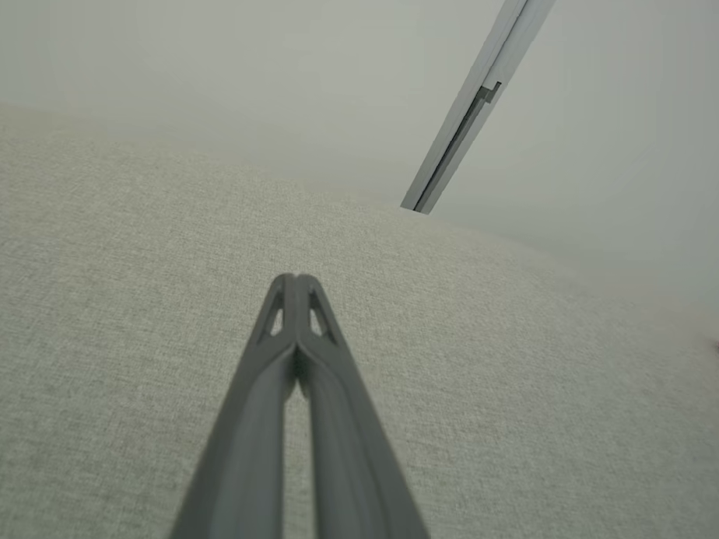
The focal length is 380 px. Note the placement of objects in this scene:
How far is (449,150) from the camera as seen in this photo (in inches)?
28.79

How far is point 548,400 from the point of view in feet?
0.859

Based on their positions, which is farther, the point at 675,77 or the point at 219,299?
the point at 675,77

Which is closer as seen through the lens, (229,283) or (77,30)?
(229,283)

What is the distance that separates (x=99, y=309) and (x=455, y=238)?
0.347 m

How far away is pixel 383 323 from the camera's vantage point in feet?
0.848

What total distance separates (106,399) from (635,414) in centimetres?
33.0

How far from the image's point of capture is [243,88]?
0.618 m

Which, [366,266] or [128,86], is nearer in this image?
[366,266]

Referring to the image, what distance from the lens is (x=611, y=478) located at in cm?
23.3

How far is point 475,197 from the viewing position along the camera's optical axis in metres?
0.780

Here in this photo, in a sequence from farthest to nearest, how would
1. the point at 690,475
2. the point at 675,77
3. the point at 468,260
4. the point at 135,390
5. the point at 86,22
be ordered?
the point at 675,77, the point at 86,22, the point at 468,260, the point at 690,475, the point at 135,390

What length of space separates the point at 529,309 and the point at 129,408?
0.310 meters

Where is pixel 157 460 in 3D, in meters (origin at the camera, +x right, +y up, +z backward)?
(-0.080, -0.077, -0.143)

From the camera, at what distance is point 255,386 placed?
2.65 inches

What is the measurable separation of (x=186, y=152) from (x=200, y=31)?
1.042 ft

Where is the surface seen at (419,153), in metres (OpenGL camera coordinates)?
(0.108, 0.215, -0.716)

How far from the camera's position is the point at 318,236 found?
0.317 meters

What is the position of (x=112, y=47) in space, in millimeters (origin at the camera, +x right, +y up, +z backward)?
(-404, 369, -561)

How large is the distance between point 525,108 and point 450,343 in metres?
0.574

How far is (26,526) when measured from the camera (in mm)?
112

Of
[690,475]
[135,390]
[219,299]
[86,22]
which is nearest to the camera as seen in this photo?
[135,390]

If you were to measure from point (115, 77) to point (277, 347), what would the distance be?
2.411ft
